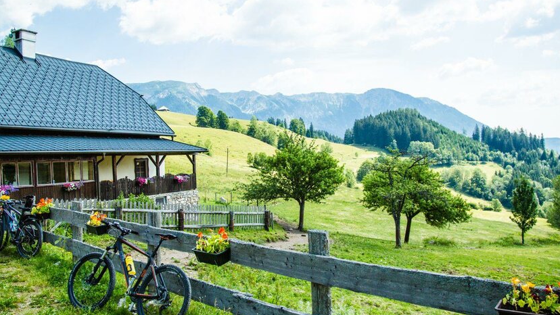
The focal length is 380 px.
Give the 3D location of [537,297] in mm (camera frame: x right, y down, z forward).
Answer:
(2029, 1101, 3053)

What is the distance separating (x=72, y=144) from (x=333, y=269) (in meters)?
22.9

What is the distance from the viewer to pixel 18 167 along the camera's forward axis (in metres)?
21.5

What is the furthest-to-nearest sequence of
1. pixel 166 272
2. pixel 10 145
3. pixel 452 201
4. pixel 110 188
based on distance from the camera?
pixel 452 201 → pixel 110 188 → pixel 10 145 → pixel 166 272

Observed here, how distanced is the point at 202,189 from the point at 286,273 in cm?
4217

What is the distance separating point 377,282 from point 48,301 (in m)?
5.42

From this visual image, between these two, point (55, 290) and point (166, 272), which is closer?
point (166, 272)

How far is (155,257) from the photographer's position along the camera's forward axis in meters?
5.94

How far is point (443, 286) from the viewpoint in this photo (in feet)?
11.6

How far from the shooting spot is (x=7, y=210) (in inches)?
362

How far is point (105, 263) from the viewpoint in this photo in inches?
239

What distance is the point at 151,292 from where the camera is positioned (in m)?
5.69

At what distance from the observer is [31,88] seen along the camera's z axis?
25.7 metres

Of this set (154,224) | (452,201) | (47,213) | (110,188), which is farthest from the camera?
(452,201)

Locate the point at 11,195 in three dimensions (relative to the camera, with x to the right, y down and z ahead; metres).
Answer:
(-14.22, 1.99, 20.14)

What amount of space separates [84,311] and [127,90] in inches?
1212

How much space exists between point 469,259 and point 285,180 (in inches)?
520

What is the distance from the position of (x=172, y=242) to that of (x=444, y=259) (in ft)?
65.0

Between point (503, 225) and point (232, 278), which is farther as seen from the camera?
point (503, 225)

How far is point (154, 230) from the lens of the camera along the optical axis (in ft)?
19.0

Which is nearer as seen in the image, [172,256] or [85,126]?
[172,256]

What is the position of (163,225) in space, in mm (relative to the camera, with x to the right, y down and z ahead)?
(-5435, 3168, 17791)

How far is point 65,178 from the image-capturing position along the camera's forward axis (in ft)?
77.2
